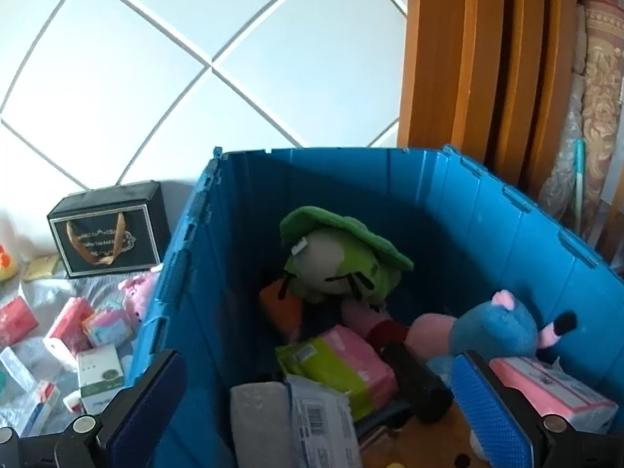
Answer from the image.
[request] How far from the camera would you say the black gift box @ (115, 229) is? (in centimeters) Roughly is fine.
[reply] Close to 62 centimeters.
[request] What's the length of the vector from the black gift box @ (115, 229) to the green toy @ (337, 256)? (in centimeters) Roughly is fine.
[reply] About 50 centimeters apart.
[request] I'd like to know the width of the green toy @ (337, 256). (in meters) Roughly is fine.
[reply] Somewhere near 0.10 meters.
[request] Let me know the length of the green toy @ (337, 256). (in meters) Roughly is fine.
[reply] My estimate is 0.16 meters.
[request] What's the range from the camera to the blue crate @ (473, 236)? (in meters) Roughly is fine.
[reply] I'd estimate 0.46 meters.
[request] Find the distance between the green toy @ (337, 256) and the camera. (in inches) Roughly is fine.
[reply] I'd estimate 17 inches.
